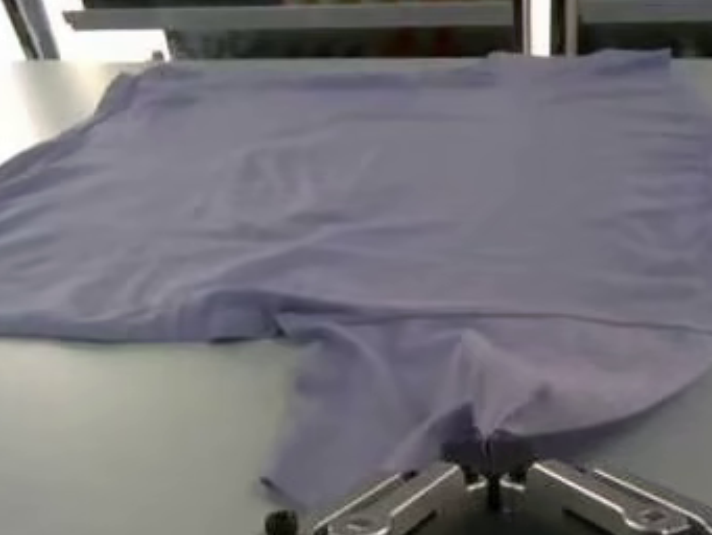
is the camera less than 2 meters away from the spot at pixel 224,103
Yes.

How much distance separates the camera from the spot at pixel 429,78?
Approximately 0.652 meters.

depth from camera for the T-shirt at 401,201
Approximately 0.462 meters.

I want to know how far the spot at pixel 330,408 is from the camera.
Approximately 0.305 meters.

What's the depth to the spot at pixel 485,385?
Approximately 0.289 meters.

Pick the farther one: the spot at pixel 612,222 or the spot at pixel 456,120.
The spot at pixel 456,120.

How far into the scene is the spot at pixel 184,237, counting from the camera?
Approximately 0.464 meters.

